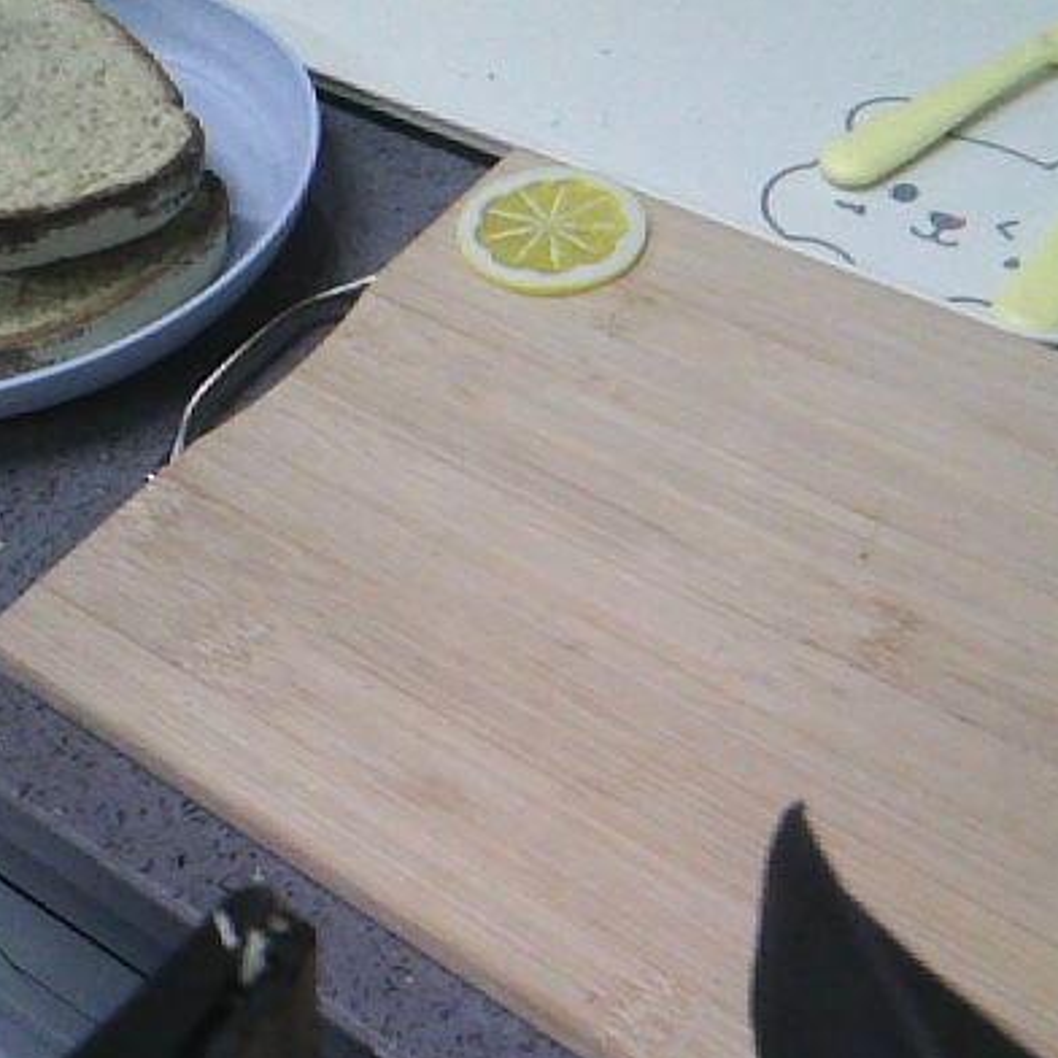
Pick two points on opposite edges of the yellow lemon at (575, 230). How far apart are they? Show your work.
True span ≈ 5.7 cm
Edge pixels: (460, 230), (646, 230)
Apparent span = 646 - 460 = 186 px
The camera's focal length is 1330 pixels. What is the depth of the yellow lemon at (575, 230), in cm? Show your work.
Depth = focal length · true span / apparent span = 1330 · 5.7 / 186 = 40.8 cm
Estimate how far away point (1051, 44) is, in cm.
47.9
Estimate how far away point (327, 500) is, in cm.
35.2
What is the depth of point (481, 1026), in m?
0.28
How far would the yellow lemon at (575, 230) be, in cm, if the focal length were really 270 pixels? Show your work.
Depth = focal length · true span / apparent span = 270 · 5.7 / 186 = 8.3 cm
